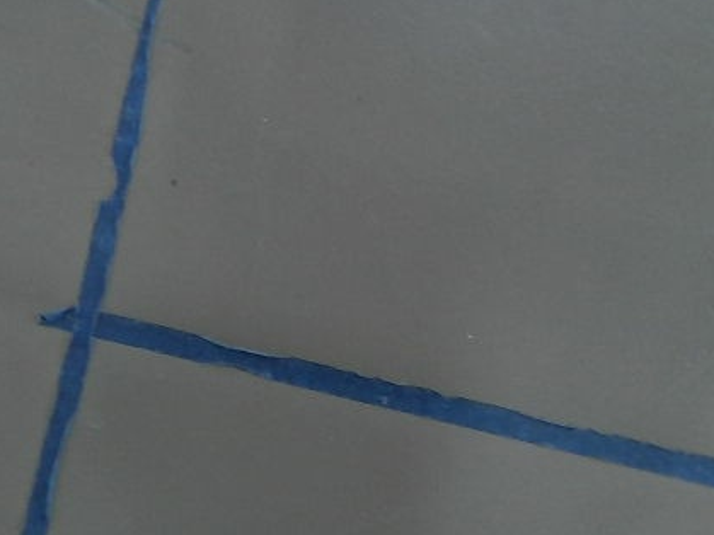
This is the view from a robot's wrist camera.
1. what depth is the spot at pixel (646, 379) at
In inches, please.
11.2 inches
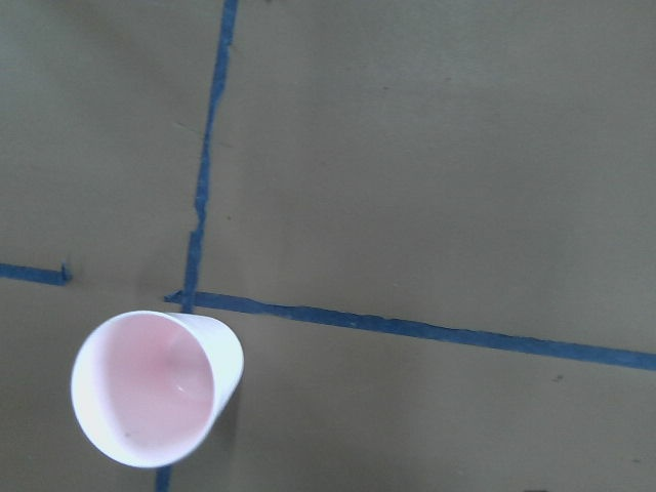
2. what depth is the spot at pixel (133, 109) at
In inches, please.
13.5 inches
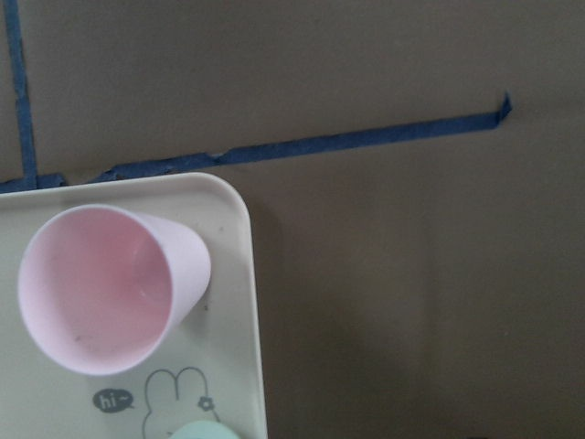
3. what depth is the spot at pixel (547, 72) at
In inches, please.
9.9 inches
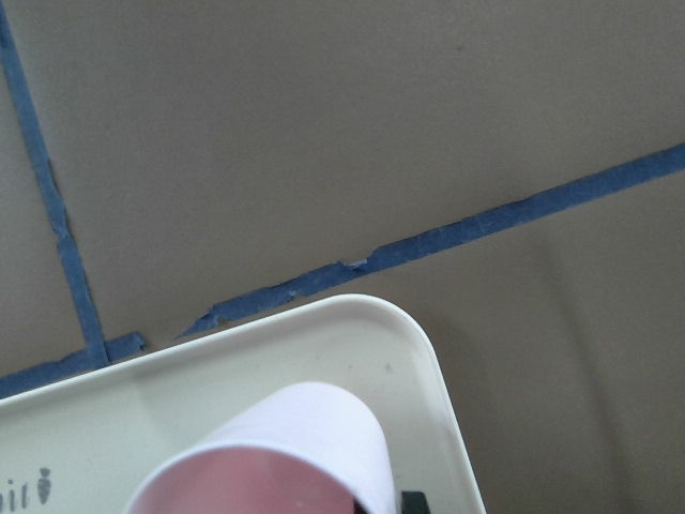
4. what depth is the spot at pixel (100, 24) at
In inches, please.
9.5 inches
